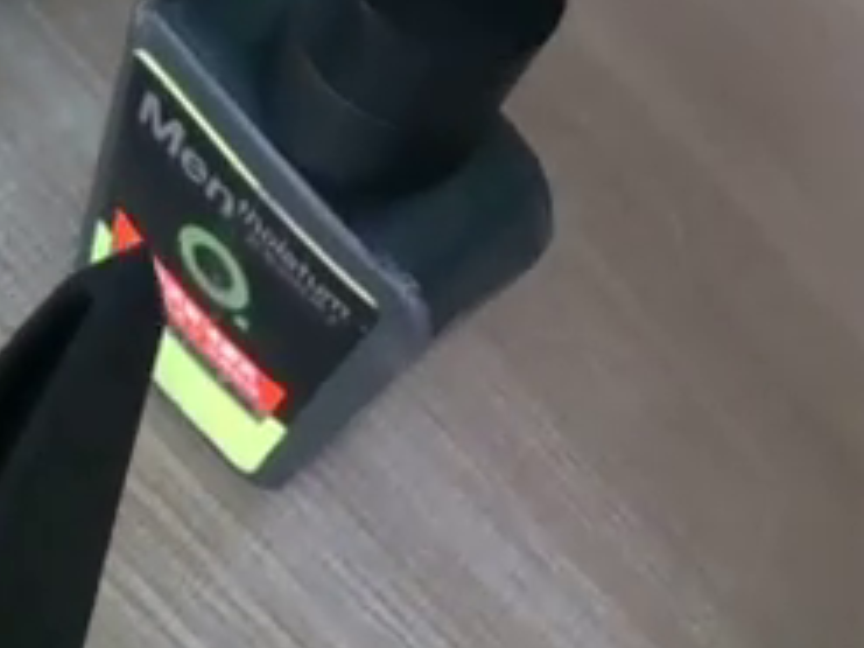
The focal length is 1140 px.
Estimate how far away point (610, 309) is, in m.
0.268
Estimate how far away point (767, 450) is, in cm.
27.2
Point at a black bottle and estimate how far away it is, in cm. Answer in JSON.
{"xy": [302, 12], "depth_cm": 13.2}
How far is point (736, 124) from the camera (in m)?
0.307
